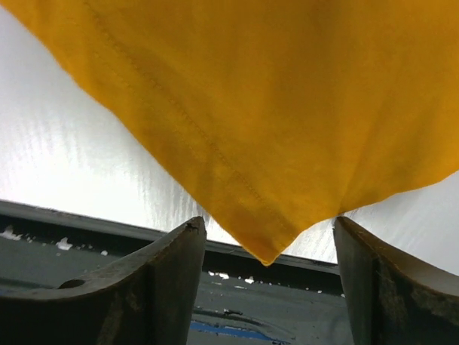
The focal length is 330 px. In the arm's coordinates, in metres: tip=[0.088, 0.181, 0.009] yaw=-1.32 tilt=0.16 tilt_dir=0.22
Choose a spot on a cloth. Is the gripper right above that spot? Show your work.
Cloth: pixel (307, 106)
Spot straight below the gripper: (269, 222)
Gap right in the image: about 0.014 m
Gap up in the image: about 0.057 m
Image right, in the arm's axes = (cos(yaw), sin(yaw)) = (cos(-1.32), sin(-1.32)) = (0.248, -0.969)
Image up, in the arm's axes = (-sin(yaw), cos(yaw)) = (0.969, 0.248)
Move = gap right * image right + gap up * image up = 0.014 * (0.248, -0.969) + 0.057 * (0.969, 0.248) = (0.059, 0.001) m
New position = tip + move = (0.088, 0.181) + (0.059, 0.001) = (0.147, 0.182) m
Length of the move = sqrt(0.059^2 + 0.001^2) = 0.059 m
Lined up (within 0.02 m)? 0.059 >= 0.02, so no
